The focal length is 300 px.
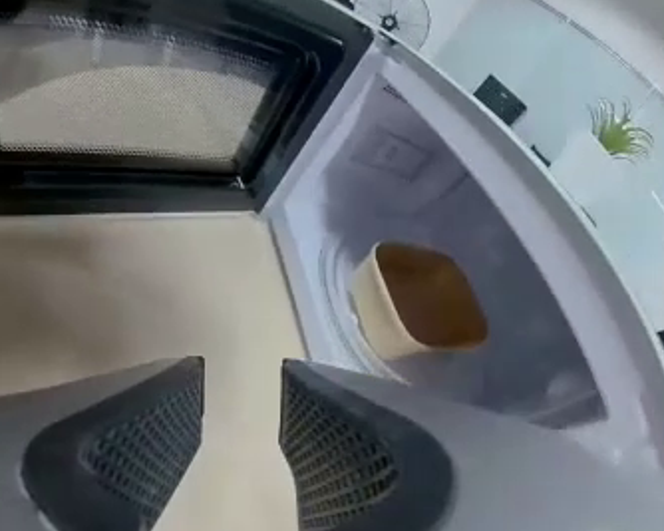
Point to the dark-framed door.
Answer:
(110, 60)

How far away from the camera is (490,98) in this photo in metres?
2.527

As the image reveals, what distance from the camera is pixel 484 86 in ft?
8.189

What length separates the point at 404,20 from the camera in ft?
8.312

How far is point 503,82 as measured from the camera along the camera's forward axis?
3215mm

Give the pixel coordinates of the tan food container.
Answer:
(416, 299)

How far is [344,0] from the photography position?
237.8 cm
